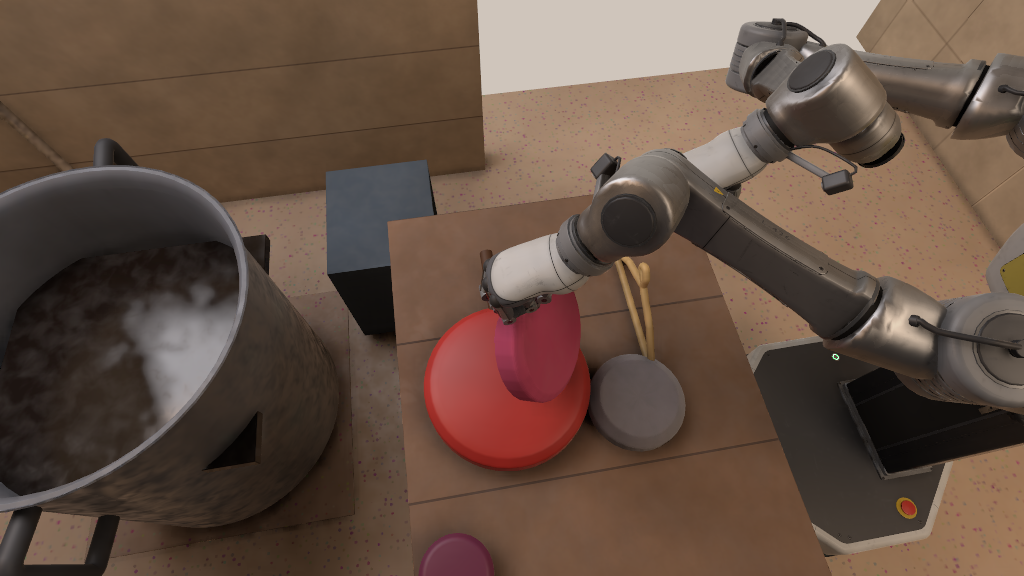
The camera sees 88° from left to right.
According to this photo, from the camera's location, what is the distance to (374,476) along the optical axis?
1.547 metres

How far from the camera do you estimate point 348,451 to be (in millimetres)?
1573

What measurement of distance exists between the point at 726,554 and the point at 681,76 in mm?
2079

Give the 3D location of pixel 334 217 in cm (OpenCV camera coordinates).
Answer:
(-48.4, -19.2, 145.4)

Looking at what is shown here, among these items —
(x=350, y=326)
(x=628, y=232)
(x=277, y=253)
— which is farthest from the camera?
(x=277, y=253)

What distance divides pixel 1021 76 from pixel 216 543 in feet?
6.304

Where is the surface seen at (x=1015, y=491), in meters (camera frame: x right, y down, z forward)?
(1.466, 0.592, 1.551)

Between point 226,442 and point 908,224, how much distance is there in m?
2.304

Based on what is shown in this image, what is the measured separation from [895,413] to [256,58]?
1.877 meters

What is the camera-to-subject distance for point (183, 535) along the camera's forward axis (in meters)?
1.465

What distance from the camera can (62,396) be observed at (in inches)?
45.24

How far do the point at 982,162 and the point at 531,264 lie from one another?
2244mm

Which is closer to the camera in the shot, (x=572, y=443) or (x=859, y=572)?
(x=572, y=443)

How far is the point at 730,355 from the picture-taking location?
0.883 m

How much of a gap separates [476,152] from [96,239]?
1.173 meters

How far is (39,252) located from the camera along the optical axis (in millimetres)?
1223

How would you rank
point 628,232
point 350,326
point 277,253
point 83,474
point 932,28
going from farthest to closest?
point 932,28
point 277,253
point 350,326
point 83,474
point 628,232

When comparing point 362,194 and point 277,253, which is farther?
point 277,253

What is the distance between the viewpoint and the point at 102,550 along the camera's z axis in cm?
100.3

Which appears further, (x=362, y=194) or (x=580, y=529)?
(x=362, y=194)

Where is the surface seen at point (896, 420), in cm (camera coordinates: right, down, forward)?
(90.2, 31.1, 125.0)

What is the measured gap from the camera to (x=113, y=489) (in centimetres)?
94.7

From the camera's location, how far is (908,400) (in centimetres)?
120.6
